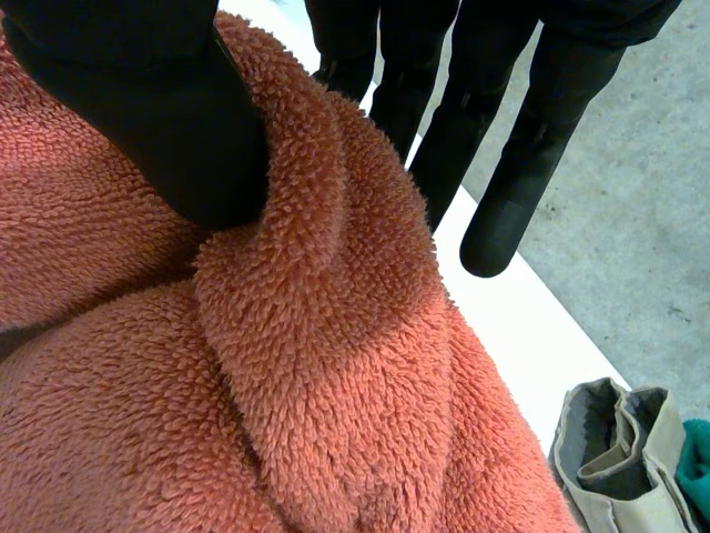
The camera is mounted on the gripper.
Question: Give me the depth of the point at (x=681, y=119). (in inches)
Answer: ~21.2 inches

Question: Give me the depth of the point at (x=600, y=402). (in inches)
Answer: ~15.0 inches

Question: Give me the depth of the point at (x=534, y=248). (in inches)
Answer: ~25.6 inches

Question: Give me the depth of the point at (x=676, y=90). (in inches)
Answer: ~21.2 inches

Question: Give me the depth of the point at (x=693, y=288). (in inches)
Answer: ~21.7 inches

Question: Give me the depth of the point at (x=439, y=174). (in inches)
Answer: ~5.1 inches

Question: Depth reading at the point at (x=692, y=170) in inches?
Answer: ~21.2 inches

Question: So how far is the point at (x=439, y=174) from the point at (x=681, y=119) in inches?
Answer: ~22.9 inches

